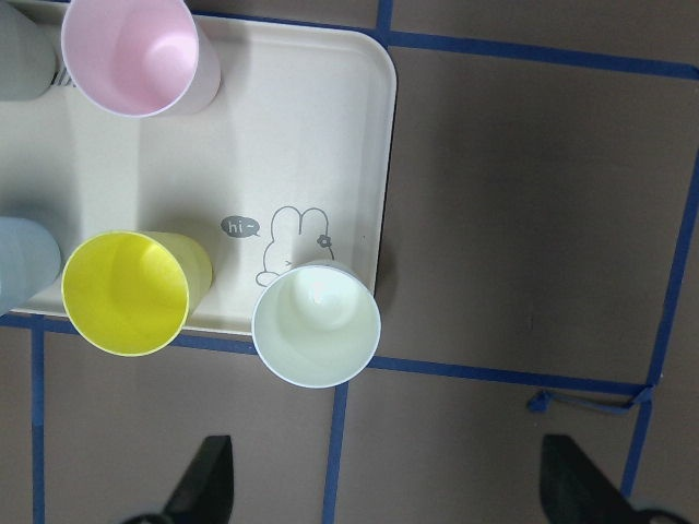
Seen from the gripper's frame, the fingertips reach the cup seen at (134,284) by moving 17 cm to the left, 2 cm up and 20 cm forward.
